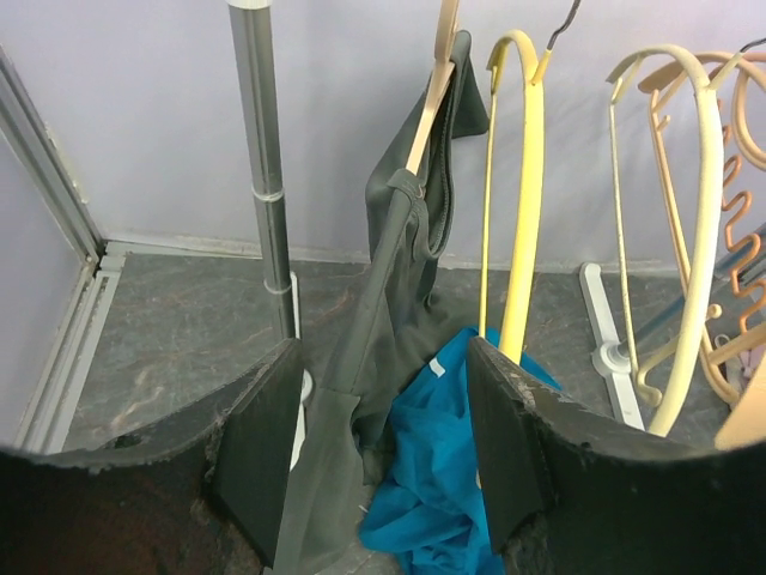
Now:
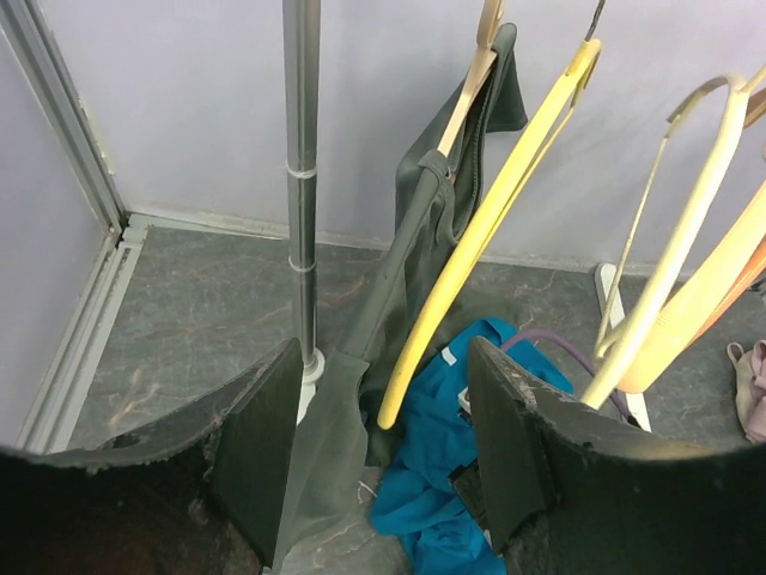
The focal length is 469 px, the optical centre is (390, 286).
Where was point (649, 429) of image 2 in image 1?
[642, 427]
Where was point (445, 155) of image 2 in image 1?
[414, 173]
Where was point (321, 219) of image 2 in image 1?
[301, 236]
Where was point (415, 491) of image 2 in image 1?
[407, 507]
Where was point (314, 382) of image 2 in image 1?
[303, 402]
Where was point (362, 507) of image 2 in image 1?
[355, 527]
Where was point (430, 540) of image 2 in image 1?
[425, 561]
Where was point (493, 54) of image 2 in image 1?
[451, 65]
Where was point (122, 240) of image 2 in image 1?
[100, 269]
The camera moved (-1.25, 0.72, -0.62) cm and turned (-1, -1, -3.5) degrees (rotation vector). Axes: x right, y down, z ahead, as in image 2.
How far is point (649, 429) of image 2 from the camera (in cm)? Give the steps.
In image 1: (642, 427)
Lens distortion: small
With the camera's turn undone = (642, 427) rotated by (1, 1, 3.5) degrees = (642, 435)
Parallax in x = 642 - 649 = -7 px, too small to triangulate
Depth ≈ 65.3 cm
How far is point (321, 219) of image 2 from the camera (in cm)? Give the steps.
In image 1: (301, 236)
Lens distortion: small
With the camera's turn undone = (301, 236) rotated by (1, 1, 3.5) degrees = (313, 223)
Parallax in x = 313 - 321 = -8 px, too small to triangulate
Depth ≈ 75.0 cm
